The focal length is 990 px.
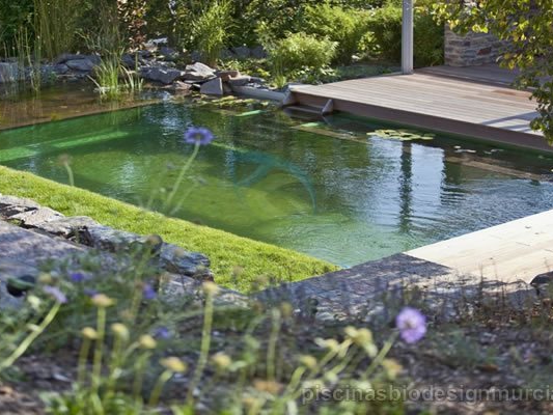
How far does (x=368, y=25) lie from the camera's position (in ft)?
42.4

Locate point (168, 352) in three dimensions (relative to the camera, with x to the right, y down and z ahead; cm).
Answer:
(-31, 42, 285)

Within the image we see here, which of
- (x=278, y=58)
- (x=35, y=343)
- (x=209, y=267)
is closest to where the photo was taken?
(x=35, y=343)

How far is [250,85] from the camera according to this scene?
468 inches

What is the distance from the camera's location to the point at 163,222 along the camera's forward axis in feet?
21.7

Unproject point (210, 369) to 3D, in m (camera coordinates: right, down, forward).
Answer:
(-0.19, 0.46, 2.81)

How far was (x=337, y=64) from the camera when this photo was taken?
1281 cm

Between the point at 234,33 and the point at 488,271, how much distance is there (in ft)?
29.1

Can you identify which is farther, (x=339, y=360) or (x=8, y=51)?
(x=8, y=51)

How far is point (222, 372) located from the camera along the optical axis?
2.49 m

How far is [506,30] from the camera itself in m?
5.60

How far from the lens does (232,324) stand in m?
3.06

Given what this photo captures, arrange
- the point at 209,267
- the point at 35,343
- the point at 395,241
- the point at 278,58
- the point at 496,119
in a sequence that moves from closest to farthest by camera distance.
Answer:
the point at 35,343, the point at 209,267, the point at 395,241, the point at 496,119, the point at 278,58

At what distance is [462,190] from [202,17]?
589 cm

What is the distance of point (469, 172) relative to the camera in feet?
27.4

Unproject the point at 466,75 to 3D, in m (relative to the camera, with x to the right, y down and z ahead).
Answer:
(2.24, -1.56, 11.72)

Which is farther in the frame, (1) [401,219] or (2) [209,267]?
(1) [401,219]

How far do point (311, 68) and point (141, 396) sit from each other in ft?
31.7

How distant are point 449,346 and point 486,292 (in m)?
1.65

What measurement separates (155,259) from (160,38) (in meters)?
10.8

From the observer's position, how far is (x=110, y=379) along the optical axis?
233 centimetres

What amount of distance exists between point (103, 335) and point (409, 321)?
82 cm

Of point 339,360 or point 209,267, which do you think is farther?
point 209,267
